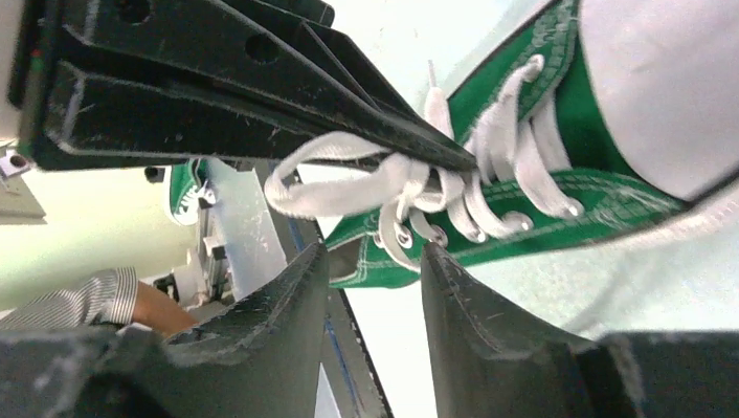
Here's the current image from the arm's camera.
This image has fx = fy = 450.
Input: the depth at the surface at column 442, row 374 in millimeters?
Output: Roughly 102 millimeters
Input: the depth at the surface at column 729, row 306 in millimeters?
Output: Roughly 148 millimeters
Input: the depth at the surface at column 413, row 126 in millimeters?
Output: Roughly 157 millimeters
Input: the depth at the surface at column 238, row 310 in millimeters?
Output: Roughly 92 millimeters
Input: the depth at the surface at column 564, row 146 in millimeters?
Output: Roughly 136 millimeters
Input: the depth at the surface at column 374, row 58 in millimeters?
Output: Roughly 307 millimeters
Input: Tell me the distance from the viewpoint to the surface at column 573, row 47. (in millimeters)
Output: Roughly 131 millimeters
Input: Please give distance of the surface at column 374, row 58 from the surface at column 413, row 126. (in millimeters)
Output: Roughly 168 millimeters
